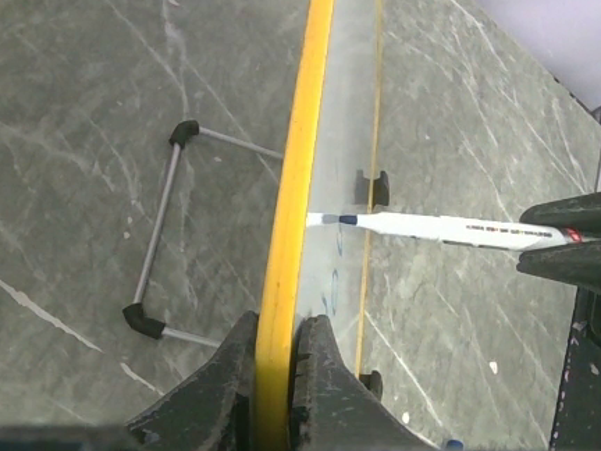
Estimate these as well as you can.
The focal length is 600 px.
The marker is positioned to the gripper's right.
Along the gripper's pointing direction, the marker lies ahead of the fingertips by 5.5cm.
